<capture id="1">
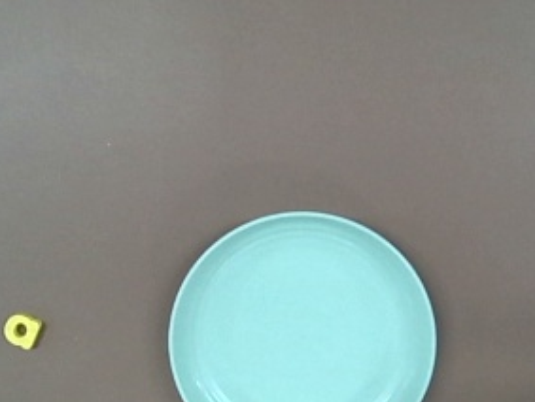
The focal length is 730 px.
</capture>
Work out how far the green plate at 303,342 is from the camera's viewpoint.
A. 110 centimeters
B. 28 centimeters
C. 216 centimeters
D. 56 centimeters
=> D.
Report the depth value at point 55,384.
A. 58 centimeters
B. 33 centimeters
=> A.
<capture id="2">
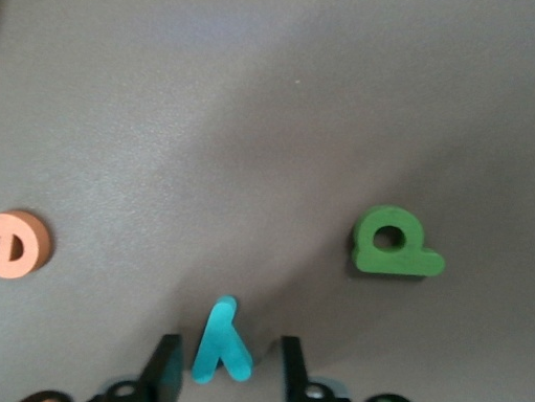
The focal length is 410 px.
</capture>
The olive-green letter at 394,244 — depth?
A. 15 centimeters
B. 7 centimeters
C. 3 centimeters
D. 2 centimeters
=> A.
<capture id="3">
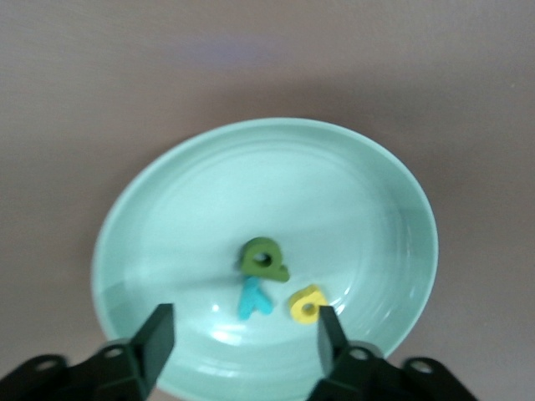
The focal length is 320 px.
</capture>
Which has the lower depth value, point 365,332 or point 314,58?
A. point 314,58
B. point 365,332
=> A.
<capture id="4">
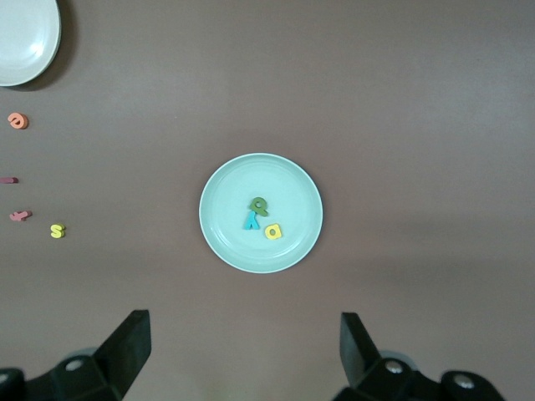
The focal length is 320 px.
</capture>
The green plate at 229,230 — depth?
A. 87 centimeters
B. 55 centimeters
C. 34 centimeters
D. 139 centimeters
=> B.
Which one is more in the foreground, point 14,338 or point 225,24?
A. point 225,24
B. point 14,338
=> A.
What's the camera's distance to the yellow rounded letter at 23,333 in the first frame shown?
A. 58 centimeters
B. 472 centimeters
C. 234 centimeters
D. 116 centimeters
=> A.
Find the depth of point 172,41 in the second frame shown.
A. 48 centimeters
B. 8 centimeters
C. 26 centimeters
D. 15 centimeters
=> D.
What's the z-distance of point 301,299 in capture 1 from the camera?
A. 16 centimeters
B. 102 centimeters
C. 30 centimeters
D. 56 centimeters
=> D.
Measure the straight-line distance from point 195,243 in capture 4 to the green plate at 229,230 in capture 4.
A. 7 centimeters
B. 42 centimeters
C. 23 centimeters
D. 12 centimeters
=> A.
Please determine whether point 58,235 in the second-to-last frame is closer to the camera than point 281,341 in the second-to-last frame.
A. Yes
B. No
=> A.
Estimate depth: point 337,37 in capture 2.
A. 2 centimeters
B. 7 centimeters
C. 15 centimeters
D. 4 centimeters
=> C.
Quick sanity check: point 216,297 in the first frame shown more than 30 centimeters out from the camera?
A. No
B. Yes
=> B.
